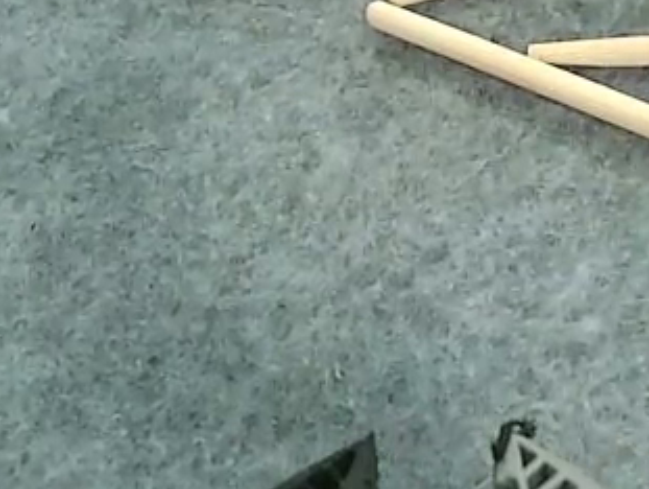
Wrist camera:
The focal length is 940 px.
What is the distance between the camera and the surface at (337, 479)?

The camera is 12.1 centimetres from the surface at (337, 479).

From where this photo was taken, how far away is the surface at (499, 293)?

It's roughly 17.2 centimetres from the lens.

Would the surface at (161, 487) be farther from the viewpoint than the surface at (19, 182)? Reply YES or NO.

NO

